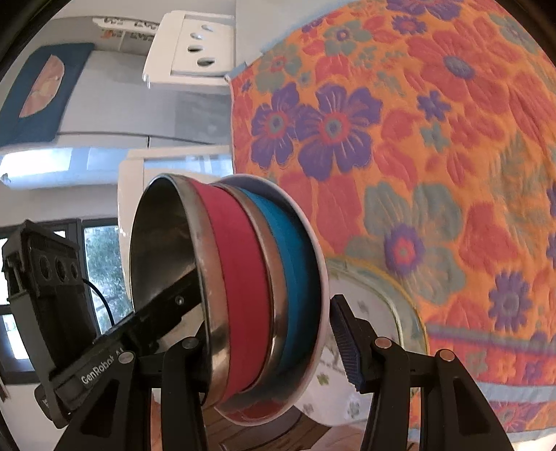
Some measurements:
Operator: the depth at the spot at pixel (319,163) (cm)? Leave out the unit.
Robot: 22.1
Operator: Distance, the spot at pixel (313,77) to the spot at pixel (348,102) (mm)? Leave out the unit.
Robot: 64
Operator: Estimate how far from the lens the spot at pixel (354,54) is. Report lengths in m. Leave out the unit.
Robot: 0.180
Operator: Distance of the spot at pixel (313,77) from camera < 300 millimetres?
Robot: Yep.
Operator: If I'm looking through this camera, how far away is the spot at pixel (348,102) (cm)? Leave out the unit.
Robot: 19.2
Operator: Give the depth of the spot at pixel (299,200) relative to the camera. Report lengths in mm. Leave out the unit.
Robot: 240
